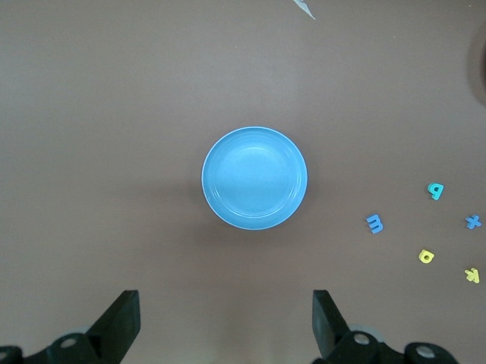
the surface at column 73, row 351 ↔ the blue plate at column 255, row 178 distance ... 48.2cm
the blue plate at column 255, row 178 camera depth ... 57.0cm
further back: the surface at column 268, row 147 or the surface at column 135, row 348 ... The surface at column 135, row 348
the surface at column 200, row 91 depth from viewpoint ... 54.3cm
